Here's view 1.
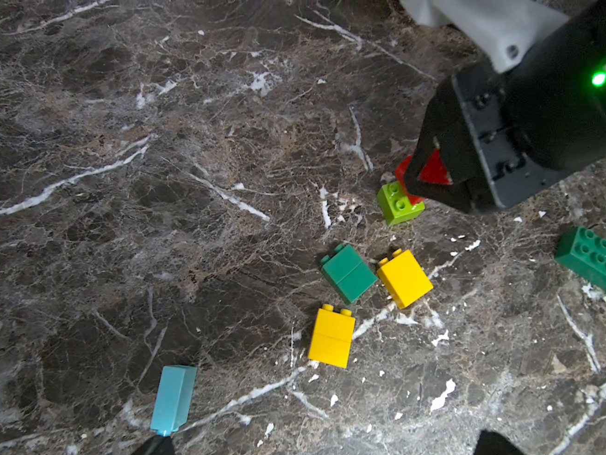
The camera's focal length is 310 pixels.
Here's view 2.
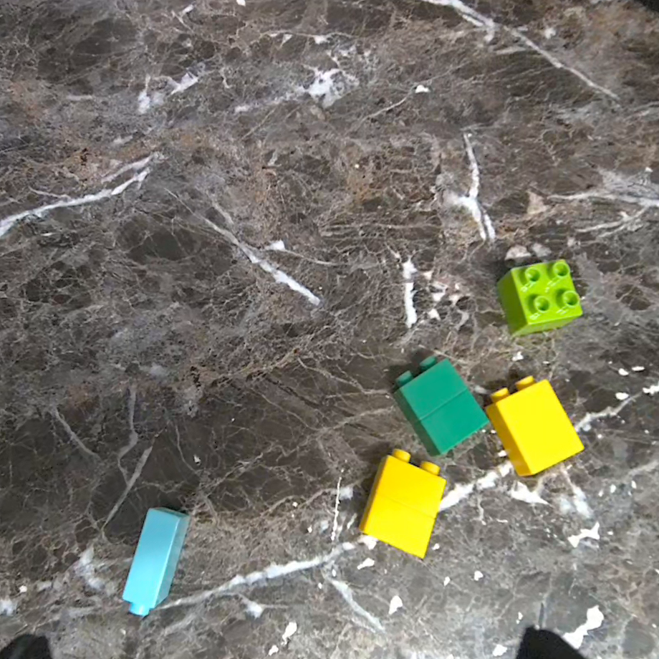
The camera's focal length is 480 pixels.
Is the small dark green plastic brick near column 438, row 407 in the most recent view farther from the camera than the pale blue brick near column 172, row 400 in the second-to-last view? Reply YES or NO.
YES
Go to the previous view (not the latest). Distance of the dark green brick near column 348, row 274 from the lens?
approx. 26.6 centimeters
